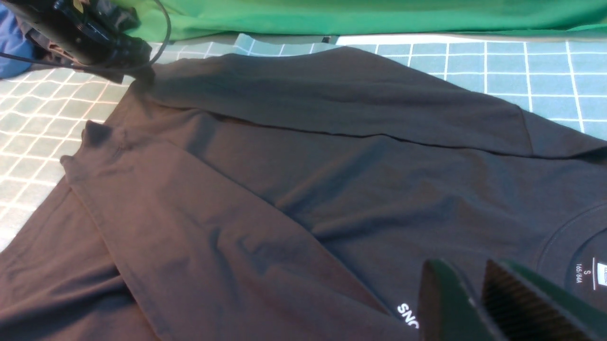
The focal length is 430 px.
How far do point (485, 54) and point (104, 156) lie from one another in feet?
1.675

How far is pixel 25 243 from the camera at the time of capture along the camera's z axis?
1.718 ft

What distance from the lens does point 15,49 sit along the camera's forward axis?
0.706 meters

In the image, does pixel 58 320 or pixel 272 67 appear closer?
pixel 58 320

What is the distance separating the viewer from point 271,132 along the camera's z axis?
0.537 meters

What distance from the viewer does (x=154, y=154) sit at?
552mm

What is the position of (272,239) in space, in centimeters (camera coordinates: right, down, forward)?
(-3.9, 6.1, 43.0)

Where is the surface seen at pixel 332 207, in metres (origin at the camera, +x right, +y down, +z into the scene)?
(0.022, 0.030, 0.444)

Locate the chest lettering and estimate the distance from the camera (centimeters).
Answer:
(408, 314), 36.1 centimeters

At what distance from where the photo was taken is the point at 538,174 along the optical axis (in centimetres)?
41.1

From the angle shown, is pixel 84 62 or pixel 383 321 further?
pixel 84 62

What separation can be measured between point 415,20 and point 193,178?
1.184 feet

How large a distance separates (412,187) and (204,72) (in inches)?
14.06

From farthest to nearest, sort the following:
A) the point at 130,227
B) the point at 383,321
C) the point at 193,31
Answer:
the point at 193,31 → the point at 130,227 → the point at 383,321

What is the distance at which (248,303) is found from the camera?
15.85 inches

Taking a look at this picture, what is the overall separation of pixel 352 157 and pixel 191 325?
0.763ft

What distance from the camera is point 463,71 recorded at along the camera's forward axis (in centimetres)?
53.4

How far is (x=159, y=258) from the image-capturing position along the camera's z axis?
17.79 inches
